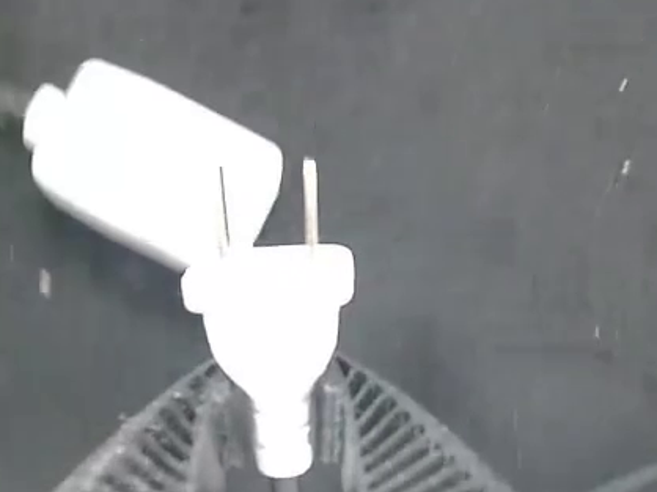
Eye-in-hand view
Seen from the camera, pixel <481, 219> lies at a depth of 18.5 centimeters.
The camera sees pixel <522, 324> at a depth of 18.2 centimeters.
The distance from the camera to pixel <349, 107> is 18.3 centimeters.
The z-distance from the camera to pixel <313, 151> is 18.0 centimeters.
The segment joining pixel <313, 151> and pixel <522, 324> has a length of 6.9 centimeters.
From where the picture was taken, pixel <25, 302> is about 16.4 centimeters away.
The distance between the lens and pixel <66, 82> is 17.3 centimeters.
